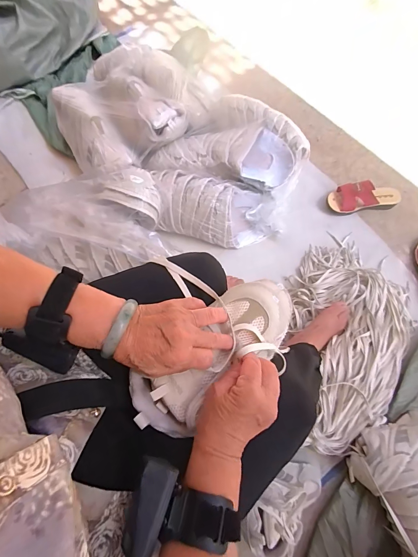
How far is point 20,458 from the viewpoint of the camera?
169 millimetres

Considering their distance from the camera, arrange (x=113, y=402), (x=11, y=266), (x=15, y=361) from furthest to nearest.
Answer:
(x=113, y=402), (x=15, y=361), (x=11, y=266)

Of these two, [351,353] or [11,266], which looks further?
[351,353]

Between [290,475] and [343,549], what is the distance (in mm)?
192

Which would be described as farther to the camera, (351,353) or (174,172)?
(174,172)

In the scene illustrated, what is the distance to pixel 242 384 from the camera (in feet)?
0.975

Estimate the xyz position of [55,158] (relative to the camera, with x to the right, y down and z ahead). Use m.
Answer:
(-0.517, -0.403, 0.986)

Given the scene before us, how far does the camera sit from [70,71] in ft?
3.538

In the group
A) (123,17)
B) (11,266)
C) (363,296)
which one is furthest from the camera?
(123,17)

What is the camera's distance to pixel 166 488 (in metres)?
0.252

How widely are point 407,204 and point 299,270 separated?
45.7 cm

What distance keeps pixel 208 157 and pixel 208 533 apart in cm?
78.7

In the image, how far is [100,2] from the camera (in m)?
1.223

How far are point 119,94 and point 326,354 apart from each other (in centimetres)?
89.0

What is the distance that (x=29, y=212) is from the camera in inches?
28.65

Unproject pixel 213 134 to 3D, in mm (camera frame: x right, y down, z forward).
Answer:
(12, -419, 854)

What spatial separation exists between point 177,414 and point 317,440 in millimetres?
470

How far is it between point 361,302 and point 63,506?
2.503 feet

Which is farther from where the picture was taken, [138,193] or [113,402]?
[138,193]

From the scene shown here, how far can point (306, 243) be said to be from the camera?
2.942ft

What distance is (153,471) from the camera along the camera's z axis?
0.829 ft

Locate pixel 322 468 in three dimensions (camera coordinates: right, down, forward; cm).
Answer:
(27.4, 45.9, 70.8)

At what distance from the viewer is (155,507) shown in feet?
0.808
